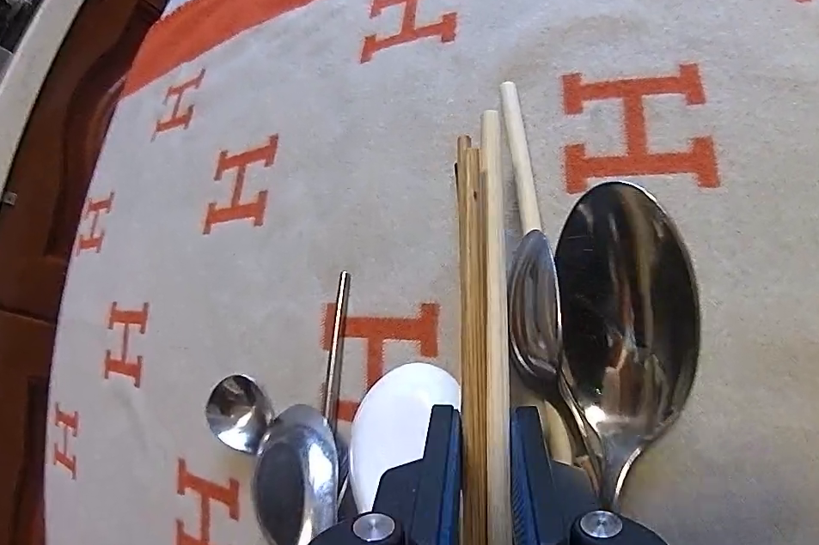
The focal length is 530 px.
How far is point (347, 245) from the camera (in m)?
0.184
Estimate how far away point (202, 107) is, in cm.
25.8
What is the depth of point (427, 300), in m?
0.164
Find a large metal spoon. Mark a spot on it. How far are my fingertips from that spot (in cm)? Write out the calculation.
Where the fingertips would meet: at (485, 442), depth ≈ 12.9 cm
Large metal spoon: at (626, 278), depth ≈ 11.7 cm
Ahead = object depth − fingertip depth = 11.7 − 12.9 = -1.2 cm
Right of the fingertips ≈ 3.2 cm
Down from the fingertips ≈ -4.1 cm
Distance = √(ahead² + right² + down²) = √((-1.2)² + 3.2² + (-4.1)²) = 5.3 cm
